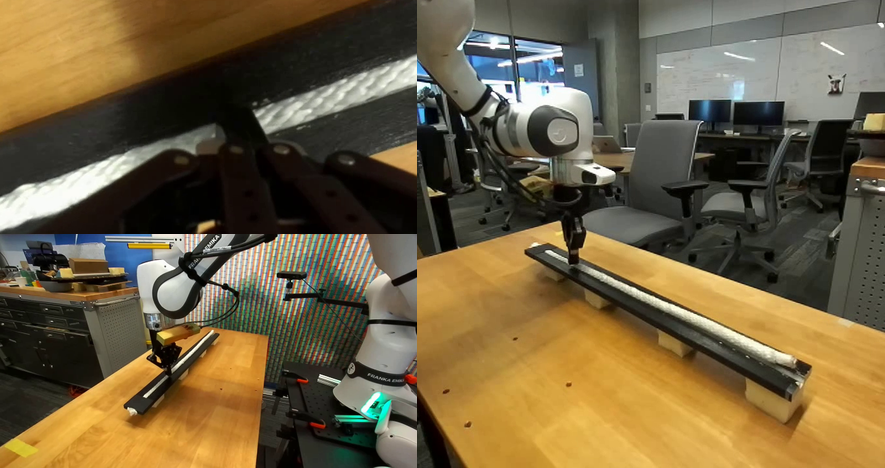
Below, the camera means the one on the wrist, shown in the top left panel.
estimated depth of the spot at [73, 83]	222 mm
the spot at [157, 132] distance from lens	176 mm
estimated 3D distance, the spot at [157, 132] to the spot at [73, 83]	78 mm
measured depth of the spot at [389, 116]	181 mm
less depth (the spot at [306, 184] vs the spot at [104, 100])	The spot at [306, 184]
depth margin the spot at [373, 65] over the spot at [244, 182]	67 mm
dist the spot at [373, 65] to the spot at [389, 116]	25 mm
